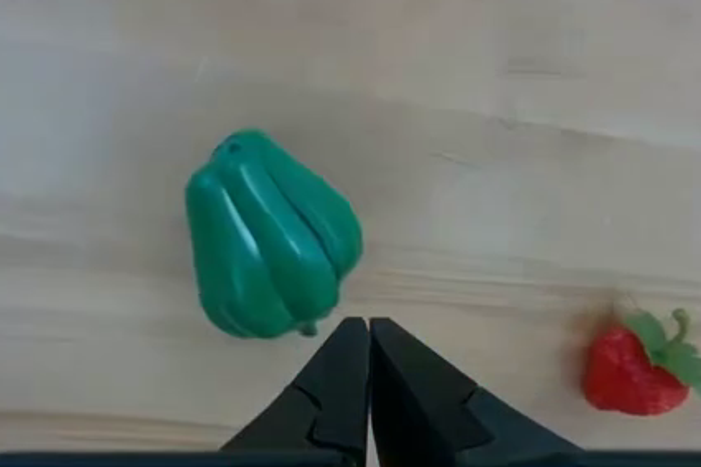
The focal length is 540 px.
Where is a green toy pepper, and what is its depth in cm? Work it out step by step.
Position in the image: (271, 259)
Opposite edges: (186, 187), (335, 303)
Size in pixels = √((335 - 186)² + (303 - 187)²) = 189 px
Real size ≈ 4.8 cm
Depth = focal length · real size / size in pixels = 540 · 4.8 / 189 = 13.7 cm
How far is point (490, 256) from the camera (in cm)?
18.3
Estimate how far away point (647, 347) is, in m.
0.184
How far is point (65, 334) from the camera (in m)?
0.170
